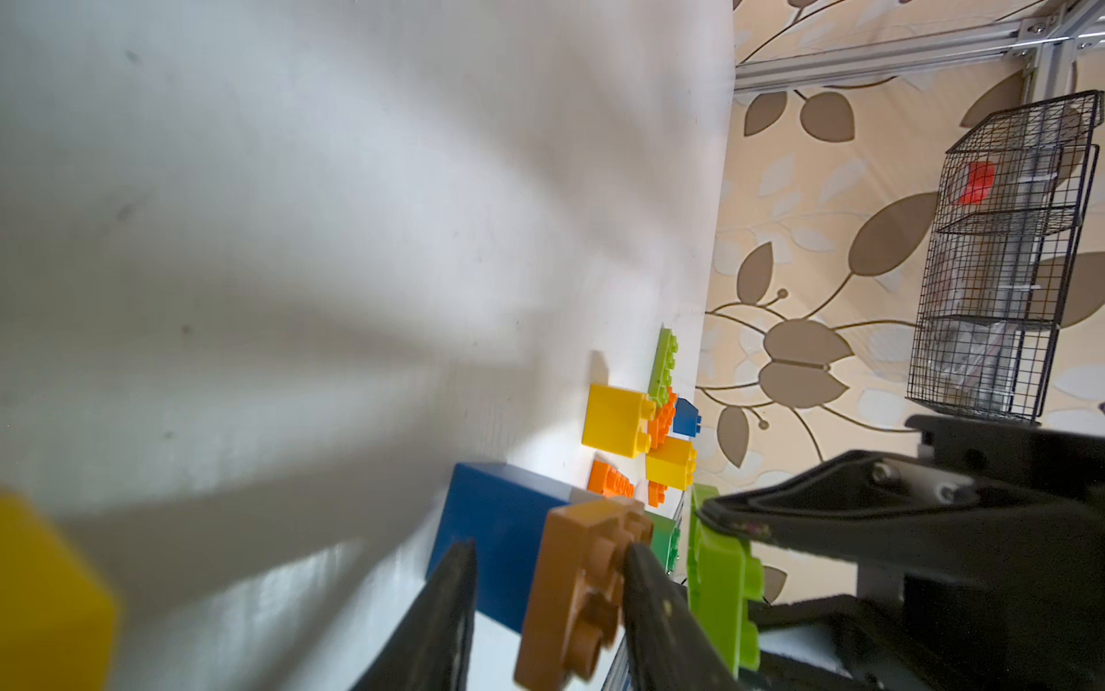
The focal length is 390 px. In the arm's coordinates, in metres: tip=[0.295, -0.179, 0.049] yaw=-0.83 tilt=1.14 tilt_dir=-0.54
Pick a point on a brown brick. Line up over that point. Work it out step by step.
Brown brick: at (575, 591)
Where the gripper would land: (518, 550)
Gap right in the image ≈ -0.015 m (measured parallel to the ground, though from here the point appears right of the landing spot)
Gap up in the image ≈ 0.010 m (measured parallel to the ground, though from here the point appears below the landing spot)
Image right, in the arm's axes = (cos(yaw), sin(yaw)) = (cos(-0.83), sin(-0.83)) = (0.675, -0.738)
Image up, in the arm's axes = (-sin(yaw), cos(yaw)) = (0.738, 0.675)
Move = gap right × image right + gap up × image up = -0.015 × (0.675, -0.738) + 0.010 × (0.738, 0.675) = (-0.003, 0.018) m
New position = tip + move = (0.295, -0.179) + (-0.003, 0.018) = (0.292, -0.161) m
Length of the move = √((-0.003)² + 0.018²) = 0.018 m
Lined up before the move (within 0.02 m)? 0.018 < 0.02, so yes
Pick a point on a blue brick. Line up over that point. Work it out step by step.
Blue brick: at (496, 538)
Where the gripper would land: (518, 550)
Gap right in the image ≈ 0.001 m
Gap up in the image ≈ 0.001 m
Image right, in the arm's axes = (cos(yaw), sin(yaw)) = (cos(-0.83), sin(-0.83)) = (0.675, -0.738)
Image up, in the arm's axes = (-sin(yaw), cos(yaw)) = (0.738, 0.675)
Move = gap right × image right + gap up × image up = 0.001 × (0.675, -0.738) + 0.001 × (0.738, 0.675) = (0.001, 0.000) m
New position = tip + move = (0.295, -0.179) + (0.001, 0.000) = (0.296, -0.179) m
Length of the move = √(0.001² + 0.000²) = 0.001 m
Lined up before the move (within 0.02 m)? 0.001 < 0.02, so yes
